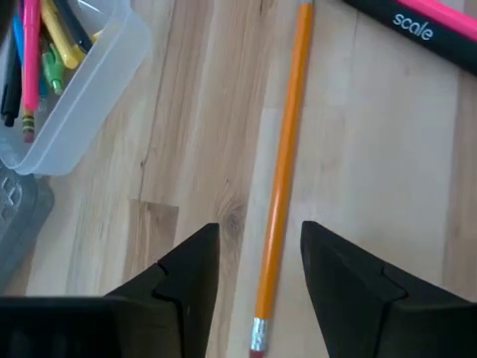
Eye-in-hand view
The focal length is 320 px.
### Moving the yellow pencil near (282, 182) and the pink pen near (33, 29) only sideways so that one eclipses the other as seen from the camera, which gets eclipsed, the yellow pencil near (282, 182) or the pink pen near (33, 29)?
the pink pen

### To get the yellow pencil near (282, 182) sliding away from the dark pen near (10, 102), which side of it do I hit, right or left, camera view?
left

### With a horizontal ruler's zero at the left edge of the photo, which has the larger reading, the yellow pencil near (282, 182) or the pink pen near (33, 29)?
the yellow pencil

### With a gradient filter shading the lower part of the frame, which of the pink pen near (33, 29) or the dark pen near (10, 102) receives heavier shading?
the dark pen

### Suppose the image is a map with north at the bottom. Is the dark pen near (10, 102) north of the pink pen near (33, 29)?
yes

